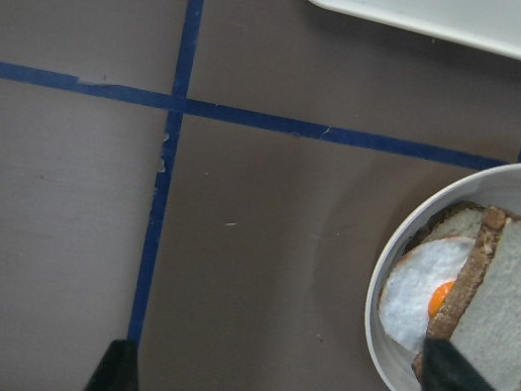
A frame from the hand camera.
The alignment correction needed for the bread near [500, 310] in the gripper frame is 15 centimetres to the right and 4 centimetres down.
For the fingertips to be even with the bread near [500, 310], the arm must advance 13 centimetres.
